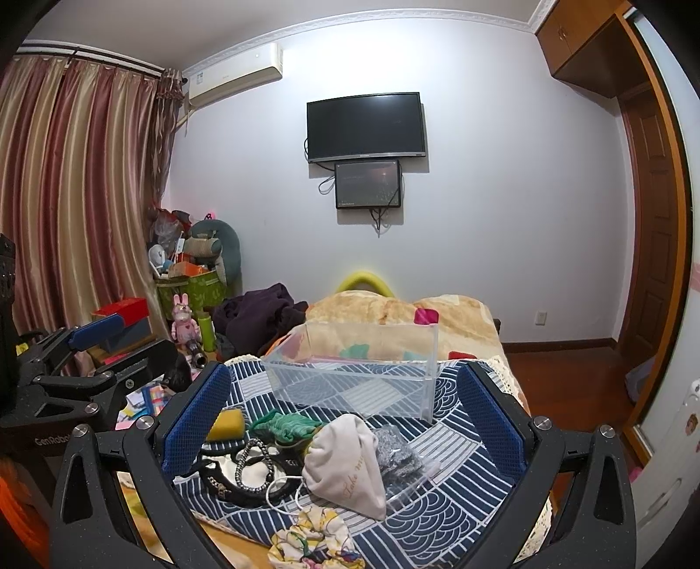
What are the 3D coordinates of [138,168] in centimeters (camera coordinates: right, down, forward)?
(-159.0, -95.5, 150.7)

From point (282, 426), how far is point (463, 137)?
173.0 centimetres

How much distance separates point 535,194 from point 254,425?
1.848 m

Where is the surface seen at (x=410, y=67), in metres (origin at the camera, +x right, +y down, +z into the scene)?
(0.446, -1.458, 1.274)

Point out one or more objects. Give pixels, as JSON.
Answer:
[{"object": "clear bin", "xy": [355, 381]}]

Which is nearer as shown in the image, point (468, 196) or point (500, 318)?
point (468, 196)

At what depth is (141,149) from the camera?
1.480m

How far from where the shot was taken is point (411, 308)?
915mm

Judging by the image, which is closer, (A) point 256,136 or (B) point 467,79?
(B) point 467,79

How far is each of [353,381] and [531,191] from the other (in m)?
1.703

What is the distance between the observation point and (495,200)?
55.09 inches

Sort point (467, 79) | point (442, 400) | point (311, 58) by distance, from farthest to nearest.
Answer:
1. point (311, 58)
2. point (467, 79)
3. point (442, 400)

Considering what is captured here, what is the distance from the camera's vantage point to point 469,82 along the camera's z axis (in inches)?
47.76

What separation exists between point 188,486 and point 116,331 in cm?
21.0

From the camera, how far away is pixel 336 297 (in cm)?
104.5

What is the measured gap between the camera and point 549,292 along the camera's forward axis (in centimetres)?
144.0

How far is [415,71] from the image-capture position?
4.189 feet

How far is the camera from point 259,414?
0.374 metres
